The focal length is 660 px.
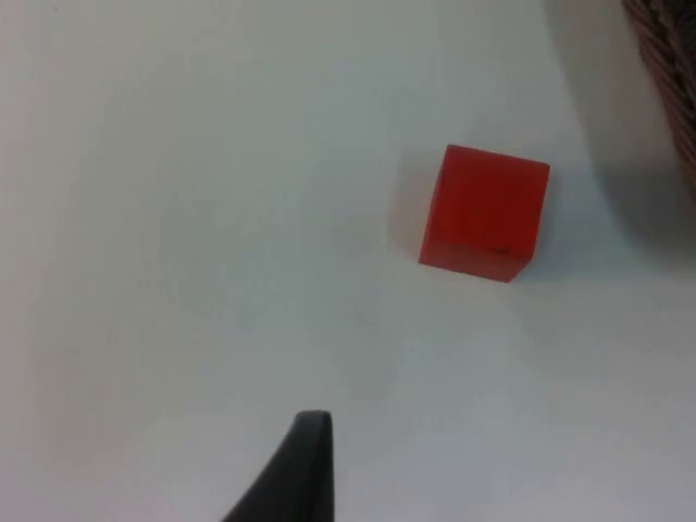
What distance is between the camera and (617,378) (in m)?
0.34

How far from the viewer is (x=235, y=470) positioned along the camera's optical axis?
334 millimetres

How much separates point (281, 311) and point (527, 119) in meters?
0.17

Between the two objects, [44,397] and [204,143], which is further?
[204,143]

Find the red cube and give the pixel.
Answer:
[485,212]

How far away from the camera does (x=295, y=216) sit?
14.33 inches

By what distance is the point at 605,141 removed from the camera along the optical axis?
0.37 meters

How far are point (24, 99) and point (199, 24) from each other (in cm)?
10.8

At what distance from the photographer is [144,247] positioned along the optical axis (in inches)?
14.20

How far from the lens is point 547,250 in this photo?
0.36 meters

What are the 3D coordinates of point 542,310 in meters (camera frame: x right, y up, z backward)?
(0.099, -0.019, -0.351)

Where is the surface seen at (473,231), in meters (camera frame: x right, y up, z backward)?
(0.056, 0.020, -0.311)

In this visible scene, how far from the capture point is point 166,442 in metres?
0.34

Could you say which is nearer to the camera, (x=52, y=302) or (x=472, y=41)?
(x=52, y=302)

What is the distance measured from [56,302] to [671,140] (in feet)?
1.13

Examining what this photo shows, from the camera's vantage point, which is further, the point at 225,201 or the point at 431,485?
the point at 225,201

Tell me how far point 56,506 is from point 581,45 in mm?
374

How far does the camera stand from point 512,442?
1.103ft
